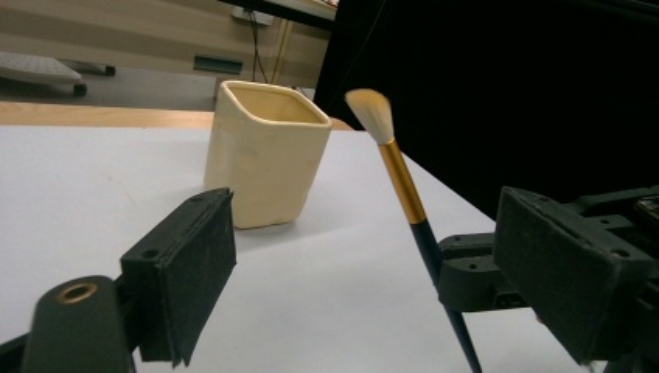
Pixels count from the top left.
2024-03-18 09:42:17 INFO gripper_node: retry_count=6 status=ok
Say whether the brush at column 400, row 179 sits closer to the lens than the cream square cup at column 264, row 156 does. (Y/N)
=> Y
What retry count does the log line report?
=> 6 retries
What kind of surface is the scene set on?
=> It is set on a white tabletop.
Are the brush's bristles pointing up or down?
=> The bristles are pointing up.
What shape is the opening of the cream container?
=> Square with rounded corners
